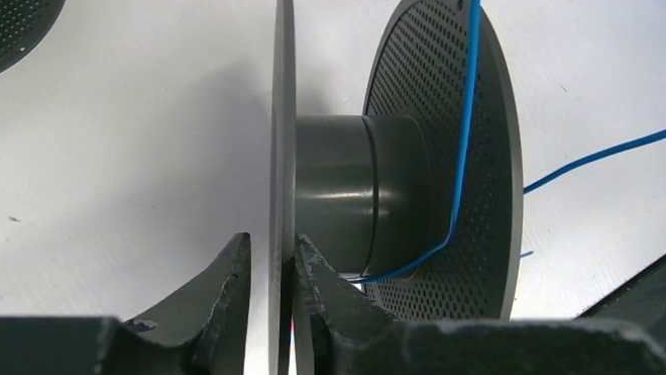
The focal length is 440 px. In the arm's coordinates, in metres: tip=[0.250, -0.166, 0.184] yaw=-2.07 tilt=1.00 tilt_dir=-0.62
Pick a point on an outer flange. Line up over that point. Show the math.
Outer flange: pixel (283, 236)
Spot straight below the gripper: (233, 241)
Gap right in the image ≈ -0.001 m
Gap up in the image ≈ 0.003 m
Image right, in the arm's axes = (cos(yaw), sin(yaw)) = (cos(-2.07), sin(-2.07)) = (-0.479, -0.878)
Image up, in the arm's axes = (-sin(yaw), cos(yaw)) = (0.878, -0.479)
Move = gap right · image right + gap up · image up = -0.001 · (-0.479, -0.878) + 0.003 · (0.878, -0.479) = (0.003, -0.001) m
New position = tip + move = (0.250, -0.166) + (0.003, -0.001) = (0.253, -0.167) m
Distance to move = √(0.003² + (-0.001)²) = 0.003 m
Already lined up (within 0.02 m)? 0.003 < 0.02, so yes
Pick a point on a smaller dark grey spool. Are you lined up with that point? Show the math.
Smaller dark grey spool: pixel (362, 170)
Spot straight below the gripper: (233, 241)
Gap right in the image ≈ 0.045 m
Gap up in the image ≈ 0.031 m
Image right, in the arm's axes = (cos(yaw), sin(yaw)) = (cos(-2.07), sin(-2.07)) = (-0.479, -0.878)
Image up, in the arm's axes = (-sin(yaw), cos(yaw)) = (0.878, -0.479)
Move = gap right · image right + gap up · image up = 0.045 · (-0.479, -0.878) + 0.031 · (0.878, -0.479) = (0.006, -0.054) m
New position = tip + move = (0.250, -0.166) + (0.006, -0.054) = (0.256, -0.220) m
Distance to move = √(0.006² + (-0.054)²) = 0.054 m
Lined up (within 0.02 m)? 0.054 ≥ 0.02, so no
